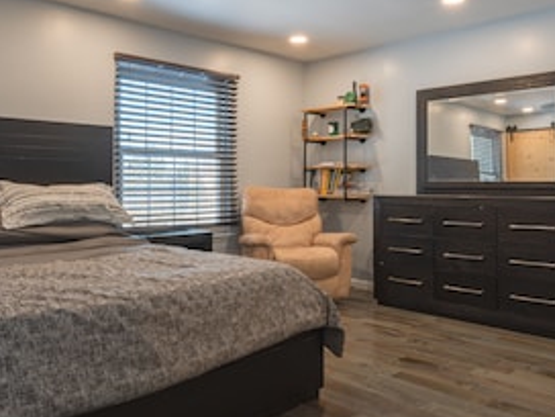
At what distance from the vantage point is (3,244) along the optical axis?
281 centimetres

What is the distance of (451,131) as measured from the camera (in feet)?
15.4

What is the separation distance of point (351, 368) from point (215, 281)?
1.28 m

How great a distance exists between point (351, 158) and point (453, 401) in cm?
311

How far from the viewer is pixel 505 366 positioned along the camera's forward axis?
3218 mm

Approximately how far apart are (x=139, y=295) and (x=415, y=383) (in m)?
1.68

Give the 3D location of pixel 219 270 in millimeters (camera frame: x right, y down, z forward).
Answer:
(-266, 263, 2373)

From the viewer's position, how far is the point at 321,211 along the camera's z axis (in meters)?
5.71

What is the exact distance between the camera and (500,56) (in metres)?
4.38

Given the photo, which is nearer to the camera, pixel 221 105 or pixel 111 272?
pixel 111 272

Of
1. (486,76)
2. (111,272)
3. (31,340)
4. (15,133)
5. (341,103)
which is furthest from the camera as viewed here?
(341,103)

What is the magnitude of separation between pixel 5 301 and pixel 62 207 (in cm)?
149

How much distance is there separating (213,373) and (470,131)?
3329mm

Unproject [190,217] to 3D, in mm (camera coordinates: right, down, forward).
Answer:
(-806, 59, 4816)

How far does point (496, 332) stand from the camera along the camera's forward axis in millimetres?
3940

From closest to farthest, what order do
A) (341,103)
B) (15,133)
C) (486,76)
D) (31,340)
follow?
(31,340)
(15,133)
(486,76)
(341,103)

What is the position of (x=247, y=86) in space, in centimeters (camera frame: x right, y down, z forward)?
(-31, -125, 521)

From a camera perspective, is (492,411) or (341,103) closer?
(492,411)

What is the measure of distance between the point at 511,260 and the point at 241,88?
2.84 meters

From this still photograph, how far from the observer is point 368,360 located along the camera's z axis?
3286mm

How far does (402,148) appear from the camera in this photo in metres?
5.07

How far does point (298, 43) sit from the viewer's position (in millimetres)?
5002

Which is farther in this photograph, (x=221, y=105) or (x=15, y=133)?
(x=221, y=105)
